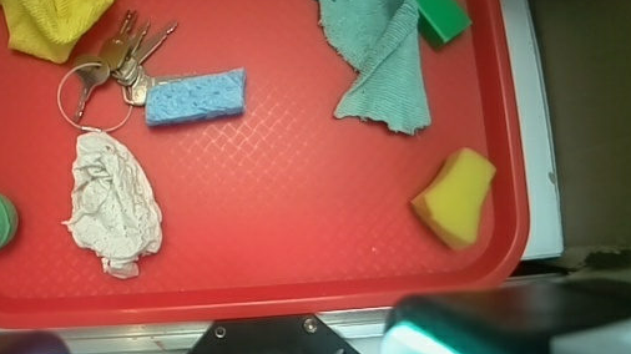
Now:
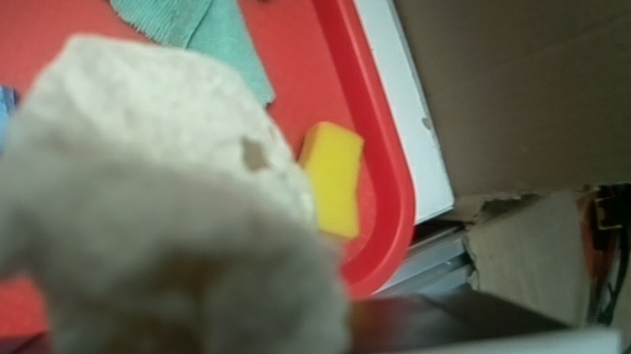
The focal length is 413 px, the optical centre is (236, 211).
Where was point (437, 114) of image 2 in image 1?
[562, 171]
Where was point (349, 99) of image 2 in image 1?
[490, 139]
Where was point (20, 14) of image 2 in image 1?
[260, 25]
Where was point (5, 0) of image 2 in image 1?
[253, 13]
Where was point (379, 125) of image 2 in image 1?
[511, 164]
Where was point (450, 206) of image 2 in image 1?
[559, 253]
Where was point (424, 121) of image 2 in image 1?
[550, 175]
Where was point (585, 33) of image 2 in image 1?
out of view
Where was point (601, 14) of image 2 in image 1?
out of view
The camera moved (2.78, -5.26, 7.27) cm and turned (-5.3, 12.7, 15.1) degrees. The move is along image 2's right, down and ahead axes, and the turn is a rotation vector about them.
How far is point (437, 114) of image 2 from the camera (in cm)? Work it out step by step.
Same point in image 1: (562, 171)
Lens distortion: too large to triangulate
Estimated depth: about 27.6 cm
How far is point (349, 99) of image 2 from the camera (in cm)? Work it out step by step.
Same point in image 1: (490, 139)
Lens distortion: too large to triangulate
Estimated depth: about 25.5 cm
